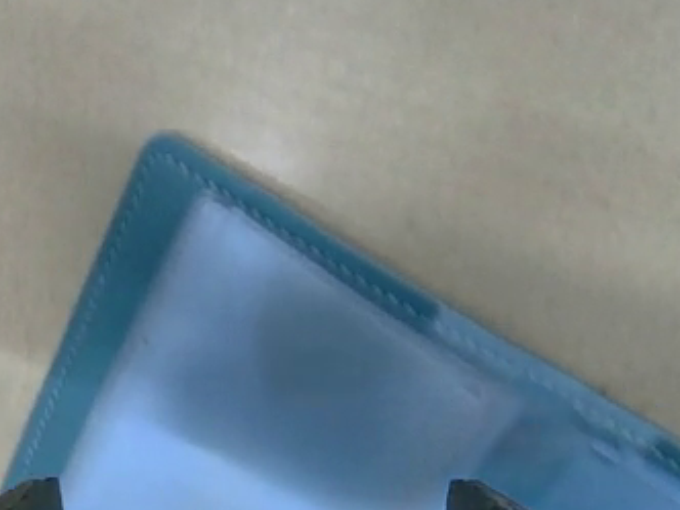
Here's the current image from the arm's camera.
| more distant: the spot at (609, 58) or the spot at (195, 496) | The spot at (195, 496). |
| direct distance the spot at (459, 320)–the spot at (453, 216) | 2 centimeters. |
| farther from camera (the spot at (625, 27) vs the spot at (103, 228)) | The spot at (103, 228). |
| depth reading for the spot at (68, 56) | 16 centimeters. |
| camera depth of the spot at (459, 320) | 15 centimeters. |
